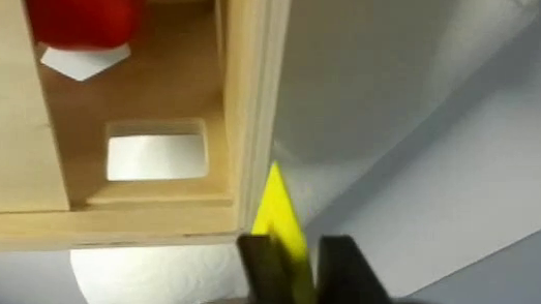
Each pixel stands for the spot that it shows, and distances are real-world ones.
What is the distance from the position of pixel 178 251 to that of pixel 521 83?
0.210 m

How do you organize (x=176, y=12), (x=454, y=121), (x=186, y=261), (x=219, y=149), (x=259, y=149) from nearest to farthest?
1. (x=259, y=149)
2. (x=219, y=149)
3. (x=176, y=12)
4. (x=186, y=261)
5. (x=454, y=121)

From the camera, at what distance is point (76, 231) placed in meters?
0.265

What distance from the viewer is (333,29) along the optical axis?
0.307 m

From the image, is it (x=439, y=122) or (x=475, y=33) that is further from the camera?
(x=439, y=122)

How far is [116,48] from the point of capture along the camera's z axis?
0.305m

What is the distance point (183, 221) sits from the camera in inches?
10.63

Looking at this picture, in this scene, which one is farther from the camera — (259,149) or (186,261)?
(186,261)

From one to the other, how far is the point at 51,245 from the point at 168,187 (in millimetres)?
48

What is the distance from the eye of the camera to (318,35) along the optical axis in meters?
0.310

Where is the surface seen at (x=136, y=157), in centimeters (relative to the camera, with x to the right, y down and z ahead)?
(-5.7, 0.2, 31.7)

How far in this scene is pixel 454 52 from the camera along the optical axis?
0.304m

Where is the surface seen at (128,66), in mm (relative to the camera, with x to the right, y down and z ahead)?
(-60, -36, 320)

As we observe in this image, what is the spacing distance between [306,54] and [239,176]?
3.23 inches

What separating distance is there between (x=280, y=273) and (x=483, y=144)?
355 mm

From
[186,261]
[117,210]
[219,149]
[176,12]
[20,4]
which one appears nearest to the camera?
[20,4]

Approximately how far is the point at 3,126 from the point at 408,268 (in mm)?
406

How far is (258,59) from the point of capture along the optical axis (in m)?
0.211

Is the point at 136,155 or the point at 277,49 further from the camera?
the point at 136,155

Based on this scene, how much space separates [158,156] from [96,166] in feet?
0.129

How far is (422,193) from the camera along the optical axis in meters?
0.513

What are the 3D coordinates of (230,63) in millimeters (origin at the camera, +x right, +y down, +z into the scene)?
(-15, -31, 274)

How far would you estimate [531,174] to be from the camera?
510 millimetres
